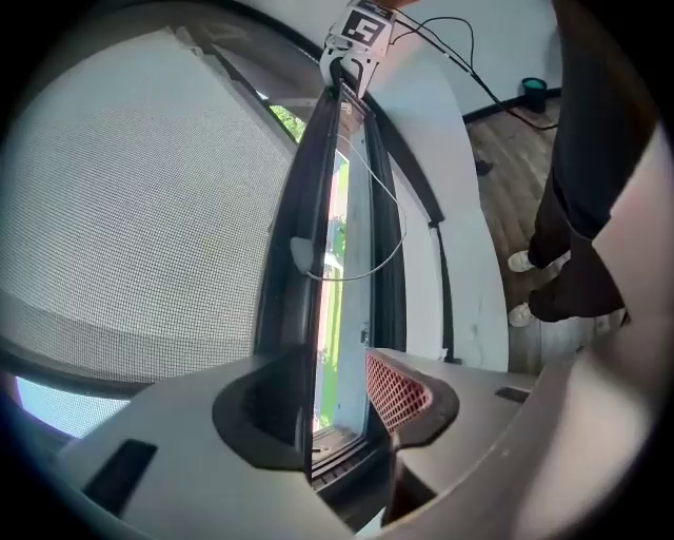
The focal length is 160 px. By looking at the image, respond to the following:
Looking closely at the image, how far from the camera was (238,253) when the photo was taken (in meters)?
0.352

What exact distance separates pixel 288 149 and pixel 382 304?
653mm

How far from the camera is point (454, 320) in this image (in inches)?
30.02

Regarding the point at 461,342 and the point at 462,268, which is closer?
the point at 461,342

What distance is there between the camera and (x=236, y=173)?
34.3 centimetres

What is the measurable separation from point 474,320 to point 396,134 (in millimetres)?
980

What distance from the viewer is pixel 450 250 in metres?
0.885

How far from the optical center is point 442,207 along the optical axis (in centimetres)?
85.5

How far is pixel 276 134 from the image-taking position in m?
0.458

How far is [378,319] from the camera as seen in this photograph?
8.52 inches

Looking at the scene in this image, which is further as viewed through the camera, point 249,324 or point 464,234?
point 464,234

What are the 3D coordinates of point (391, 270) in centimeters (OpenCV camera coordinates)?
(8.1, 0.3, 23.3)

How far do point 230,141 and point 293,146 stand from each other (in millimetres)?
272

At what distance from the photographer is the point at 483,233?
2.479 ft

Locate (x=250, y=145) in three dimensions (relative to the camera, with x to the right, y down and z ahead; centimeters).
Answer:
(-26.4, -37.4, 37.2)

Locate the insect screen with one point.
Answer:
[137,211]

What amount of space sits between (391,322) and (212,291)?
350 mm

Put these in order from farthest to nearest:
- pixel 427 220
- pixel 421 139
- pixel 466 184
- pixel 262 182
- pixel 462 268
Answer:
pixel 427 220
pixel 462 268
pixel 466 184
pixel 421 139
pixel 262 182
